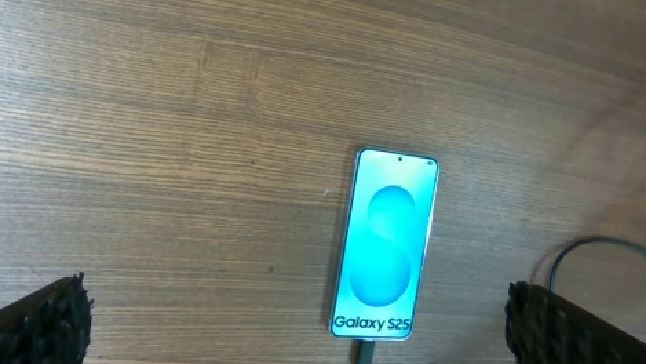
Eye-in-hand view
- distance, fingertips to the phone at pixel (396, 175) (inches): 10
